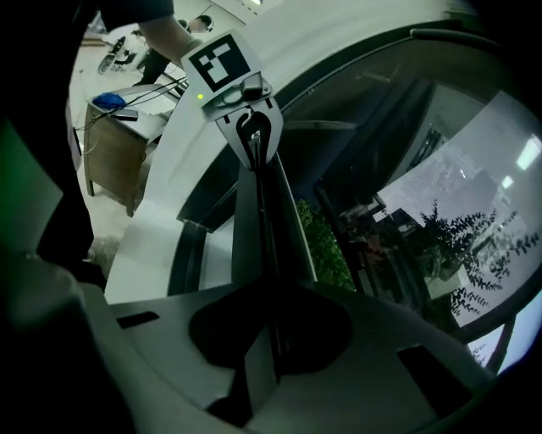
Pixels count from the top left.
Input: Distance from camera to the point at x=207, y=164: does it exceed 30 centimeters? Yes or no?
Output: yes
Input: depth from camera for the point at x=349, y=141
Report lengths in centimetres.
Output: 41.4 centimeters
Input: Estimate how far the point at x=296, y=122 lies from the point at x=185, y=208 in the physical scene. Report lengths in centimetres.
Output: 71.0 centimeters
Input: From the camera, how far is the point at x=225, y=254? Report lengths in centimetres.
Output: 79.2 centimeters
Input: Pick the farther one: the point at x=185, y=208 or the point at x=296, y=122.
Output: the point at x=185, y=208
Input: How far does the point at x=167, y=261 sit from the point at x=160, y=147? Report lengths in centimetres.
Output: 59.1 centimeters
Input: Compute the depth of the point at x=160, y=147 in camera coordinates. Report lengths in centimetres.
Output: 39.3 centimeters
Input: So how far away from us is the point at x=167, y=261 in this picture? Report lengths in centimetres.
Output: 57.9 centimeters
